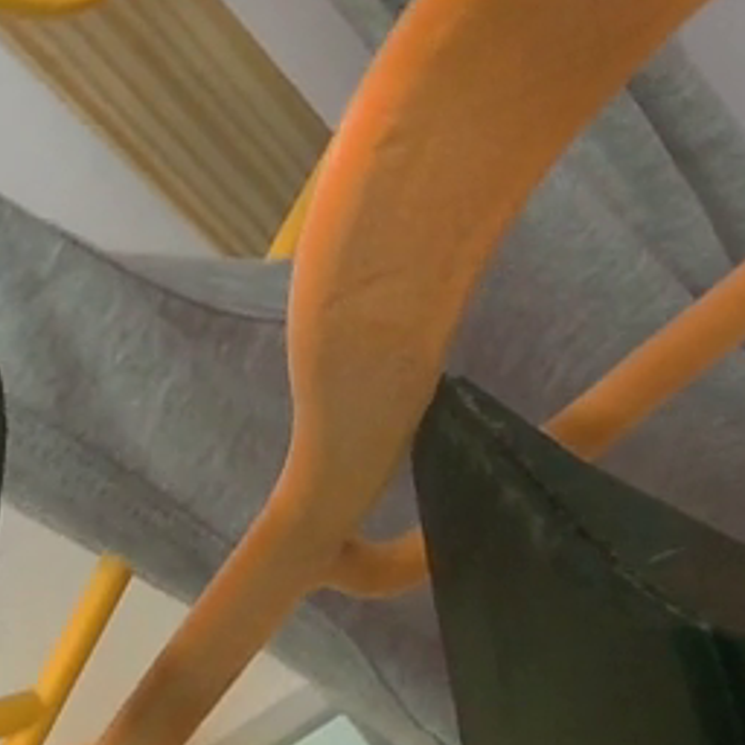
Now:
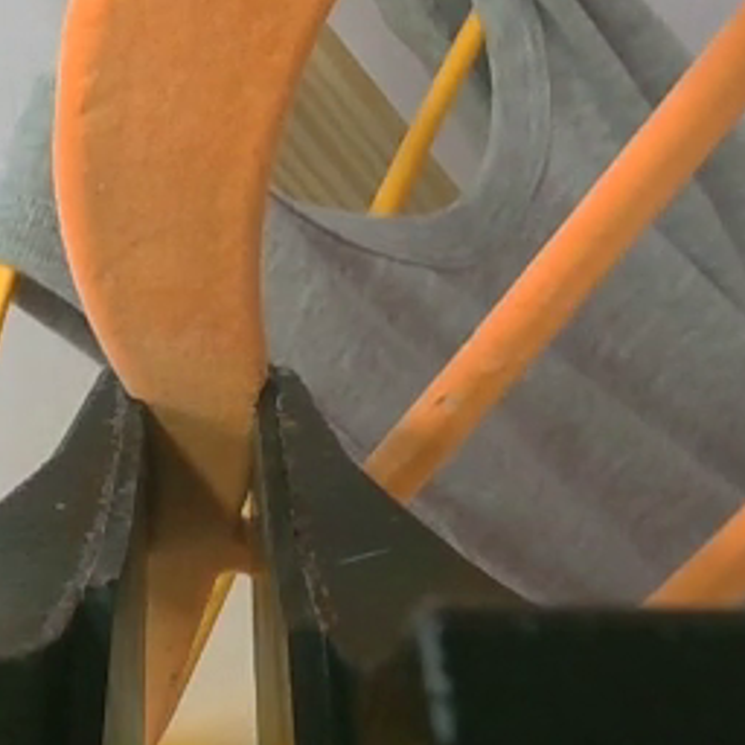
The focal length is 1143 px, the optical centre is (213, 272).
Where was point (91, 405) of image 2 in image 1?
on the gripper
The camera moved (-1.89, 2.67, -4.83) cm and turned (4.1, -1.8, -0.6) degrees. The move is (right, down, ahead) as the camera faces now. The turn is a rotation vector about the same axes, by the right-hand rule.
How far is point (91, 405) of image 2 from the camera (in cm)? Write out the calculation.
Match in image 1: it moves with the camera, so can't triangulate
Depth ~ 13.0 cm
